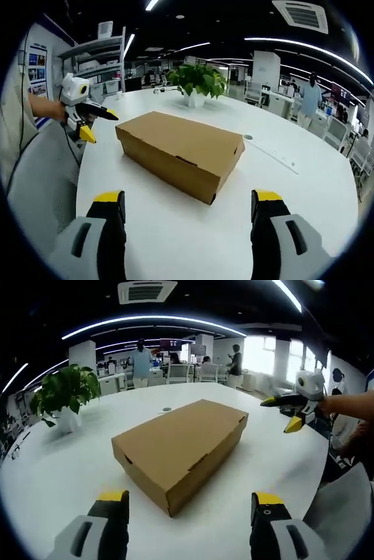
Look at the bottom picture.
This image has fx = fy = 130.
d(the closed brown cardboard shoe box near (182, 446), the surface at (206, 384)) (m) = 1.03
estimated depth of the closed brown cardboard shoe box near (182, 446) (m) = 0.19
Euclidean distance the surface at (174, 512) to the surface at (245, 340) (m) = 5.95
distance from the surface at (201, 371) to the surface at (188, 332) (m) = 3.38
